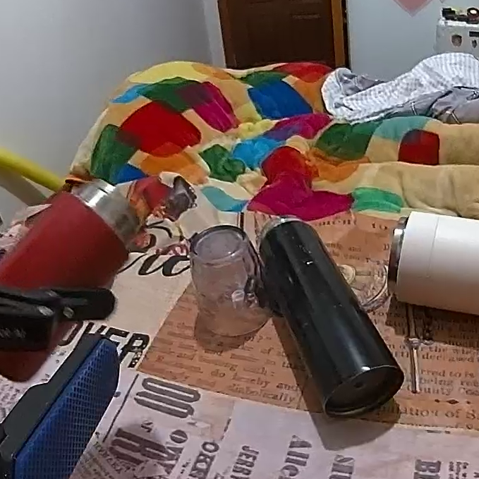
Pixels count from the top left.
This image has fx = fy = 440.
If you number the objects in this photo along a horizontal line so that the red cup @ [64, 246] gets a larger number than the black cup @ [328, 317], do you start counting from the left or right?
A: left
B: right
B: right
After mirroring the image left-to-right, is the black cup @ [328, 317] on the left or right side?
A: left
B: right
A: left
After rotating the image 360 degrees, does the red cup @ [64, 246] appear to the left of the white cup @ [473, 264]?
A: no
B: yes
B: yes
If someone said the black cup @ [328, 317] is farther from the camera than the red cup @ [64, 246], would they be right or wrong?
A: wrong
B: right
B: right
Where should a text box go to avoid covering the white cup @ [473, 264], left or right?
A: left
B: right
A: left
